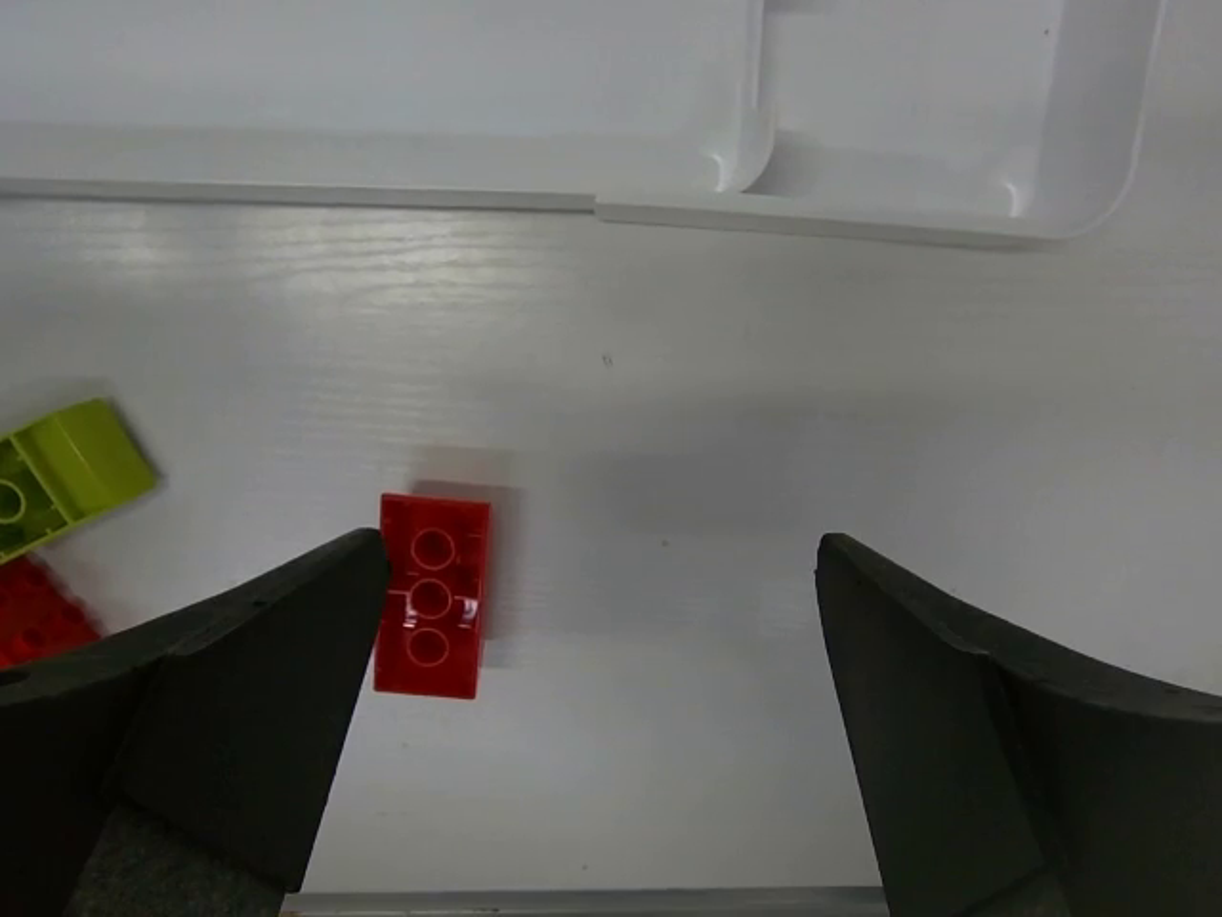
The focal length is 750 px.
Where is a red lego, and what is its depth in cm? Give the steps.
Position in the image: (430, 639)
Edges: (427, 694), (436, 500)
Size in the image = √((436 − 427)² + (694 − 500)²) = 194 px
True size ≈ 6.1 cm
Distance = focal length × true size ÷ size in the image = 750 × 6.1 ÷ 194 = 23.6 cm
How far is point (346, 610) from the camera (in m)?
0.129
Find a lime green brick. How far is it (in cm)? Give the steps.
Position in the image: (73, 467)
Edges: (32, 425), (80, 523)
Size in the image = √((80 − 32)² + (523 − 425)²) = 109 px
True size ≈ 3.1 cm
Distance = focal length × true size ÷ size in the image = 750 × 3.1 ÷ 109 = 21.3 cm
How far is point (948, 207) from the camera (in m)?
0.225
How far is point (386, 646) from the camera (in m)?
0.226
